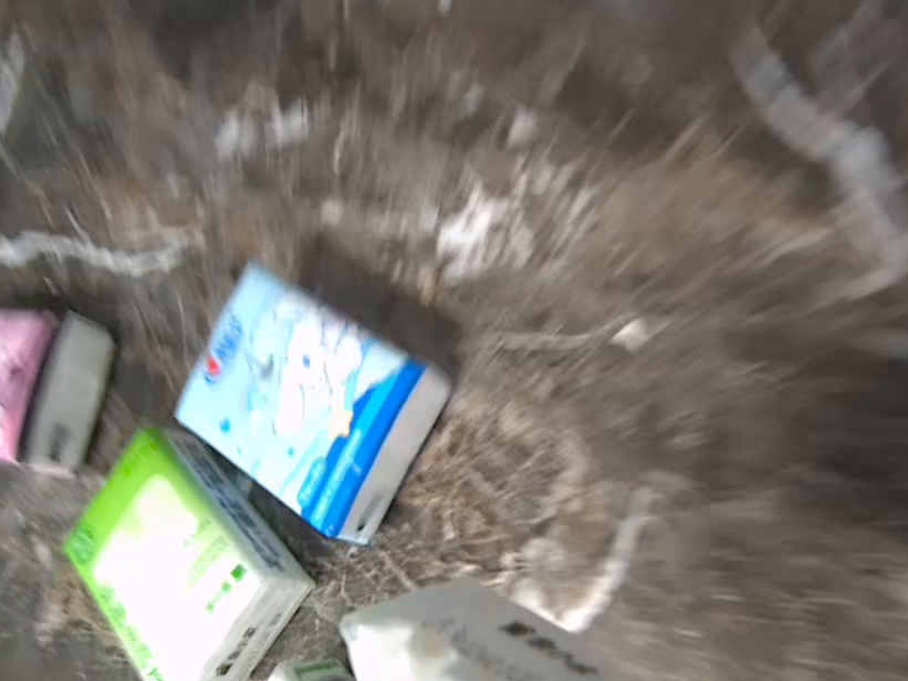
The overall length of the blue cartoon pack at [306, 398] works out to 75mm.
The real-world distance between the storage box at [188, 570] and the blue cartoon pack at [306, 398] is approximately 62mm.
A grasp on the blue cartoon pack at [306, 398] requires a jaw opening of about 53mm.
